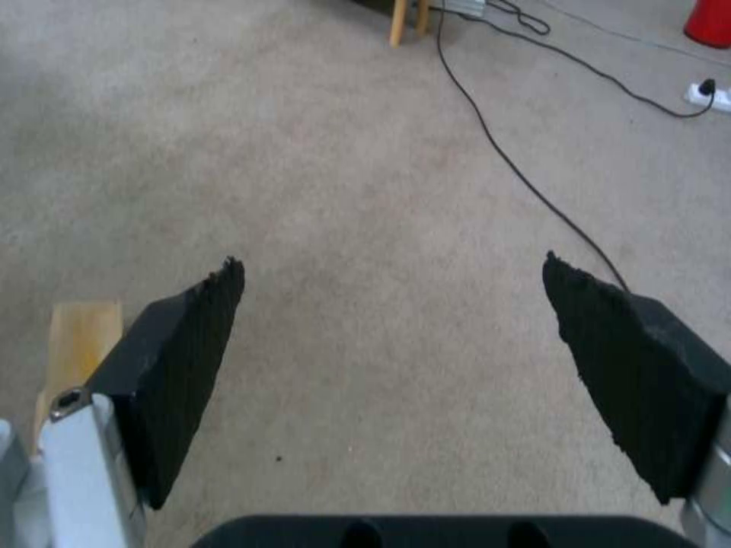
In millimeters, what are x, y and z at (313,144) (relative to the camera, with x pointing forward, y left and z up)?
(824, 117, 210)

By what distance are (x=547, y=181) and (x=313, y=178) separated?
52.6cm

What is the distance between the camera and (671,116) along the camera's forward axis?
1.099 m

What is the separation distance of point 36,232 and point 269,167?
0.394m

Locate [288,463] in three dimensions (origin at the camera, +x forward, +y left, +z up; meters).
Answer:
(0.446, 0.094, -0.174)

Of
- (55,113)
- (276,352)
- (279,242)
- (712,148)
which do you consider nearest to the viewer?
(276,352)

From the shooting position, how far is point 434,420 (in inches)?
19.48

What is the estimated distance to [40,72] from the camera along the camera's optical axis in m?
0.874

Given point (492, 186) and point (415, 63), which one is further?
point (415, 63)

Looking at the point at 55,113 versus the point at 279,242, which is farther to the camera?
the point at 55,113

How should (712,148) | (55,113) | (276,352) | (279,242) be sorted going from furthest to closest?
(712,148)
(55,113)
(279,242)
(276,352)

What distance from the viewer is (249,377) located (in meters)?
0.503

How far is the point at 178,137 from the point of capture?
788mm

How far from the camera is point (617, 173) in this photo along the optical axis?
89.3cm

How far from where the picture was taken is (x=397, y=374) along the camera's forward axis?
0.528 meters

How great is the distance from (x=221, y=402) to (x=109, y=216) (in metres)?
0.367

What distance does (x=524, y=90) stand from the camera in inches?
42.95

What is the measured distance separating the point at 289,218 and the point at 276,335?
0.202 metres

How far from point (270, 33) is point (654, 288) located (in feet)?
3.591

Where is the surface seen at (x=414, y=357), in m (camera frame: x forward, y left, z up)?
(0.546, -0.071, -0.095)

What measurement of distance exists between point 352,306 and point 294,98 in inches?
20.54

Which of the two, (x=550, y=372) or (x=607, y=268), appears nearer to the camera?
(x=550, y=372)

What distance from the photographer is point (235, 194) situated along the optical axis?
0.706 m
